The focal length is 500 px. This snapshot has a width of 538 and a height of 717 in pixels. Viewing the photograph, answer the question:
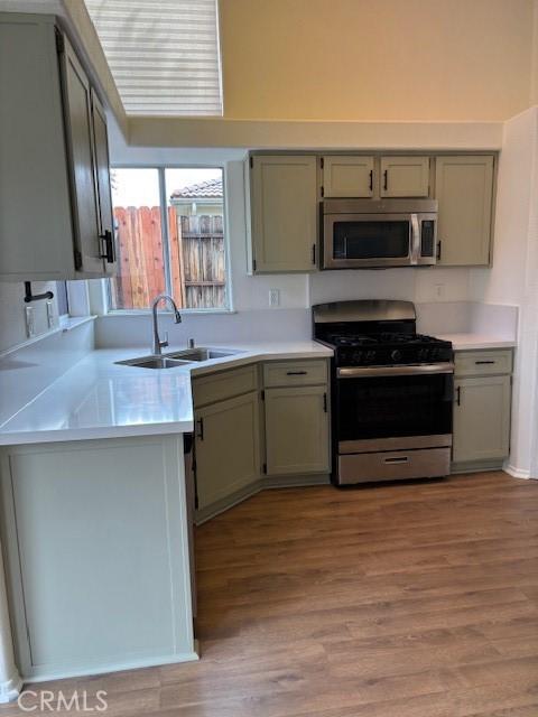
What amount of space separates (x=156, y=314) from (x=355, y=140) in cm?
169

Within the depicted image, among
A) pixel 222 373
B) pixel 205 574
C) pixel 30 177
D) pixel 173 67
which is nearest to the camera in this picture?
pixel 30 177

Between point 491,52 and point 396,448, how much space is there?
290 cm

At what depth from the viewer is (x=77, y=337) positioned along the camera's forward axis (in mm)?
2885

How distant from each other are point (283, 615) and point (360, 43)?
3552 millimetres

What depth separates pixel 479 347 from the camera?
10.8ft

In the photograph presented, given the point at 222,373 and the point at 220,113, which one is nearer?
the point at 222,373

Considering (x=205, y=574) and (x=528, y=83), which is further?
(x=528, y=83)

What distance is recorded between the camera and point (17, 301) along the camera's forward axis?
196 centimetres

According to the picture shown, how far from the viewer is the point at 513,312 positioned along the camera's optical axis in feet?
10.9

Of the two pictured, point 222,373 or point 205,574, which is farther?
point 222,373

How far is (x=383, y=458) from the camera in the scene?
3219 mm

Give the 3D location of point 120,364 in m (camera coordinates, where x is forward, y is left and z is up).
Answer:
(2.87, 0.85, -0.04)

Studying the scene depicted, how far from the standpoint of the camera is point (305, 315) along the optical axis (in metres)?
3.65

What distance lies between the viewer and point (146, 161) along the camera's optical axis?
339 cm

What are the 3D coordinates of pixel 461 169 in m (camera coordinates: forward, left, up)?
(3.38, -1.30, 1.28)

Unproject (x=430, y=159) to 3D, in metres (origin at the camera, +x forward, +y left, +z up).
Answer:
(3.33, -1.08, 1.33)

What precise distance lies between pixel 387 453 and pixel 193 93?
2.70 m

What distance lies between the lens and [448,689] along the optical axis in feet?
5.39

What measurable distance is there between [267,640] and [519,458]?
2287mm

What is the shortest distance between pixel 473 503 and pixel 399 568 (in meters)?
0.91

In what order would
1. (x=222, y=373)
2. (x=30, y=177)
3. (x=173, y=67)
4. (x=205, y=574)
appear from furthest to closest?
(x=173, y=67) → (x=222, y=373) → (x=205, y=574) → (x=30, y=177)

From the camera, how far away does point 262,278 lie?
359cm
